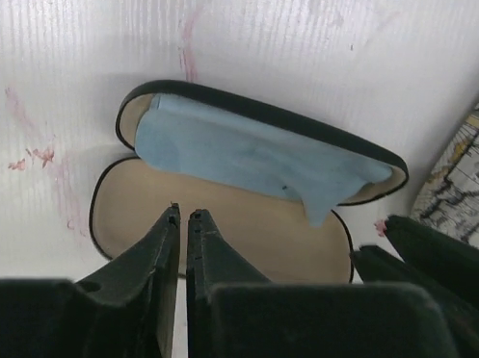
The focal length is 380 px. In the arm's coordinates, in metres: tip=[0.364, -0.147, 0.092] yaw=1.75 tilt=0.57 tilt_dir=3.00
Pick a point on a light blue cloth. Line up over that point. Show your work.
Light blue cloth: pixel (192, 138)
Where the gripper would land: (168, 163)
Error right in the image ≈ 0.014 m
Error up in the image ≈ 0.015 m
Image right, in the arm's axes = (cos(yaw), sin(yaw)) = (cos(1.75), sin(1.75)) = (-0.178, 0.984)
Image up, in the arm's axes = (-sin(yaw), cos(yaw)) = (-0.984, -0.178)
Move = error right × image right + error up × image up = 0.014 × (-0.178, 0.984) + 0.015 × (-0.984, -0.178) = (-0.017, 0.011) m
Goal = tip + move = (0.364, -0.147) + (-0.017, 0.011) = (0.347, -0.136) m
Distance to move = √((-0.017)² + 0.011²) = 0.02025 m
Lined up before the move (within 0.02 m)? 0.02025 ≥ 0.02, so no
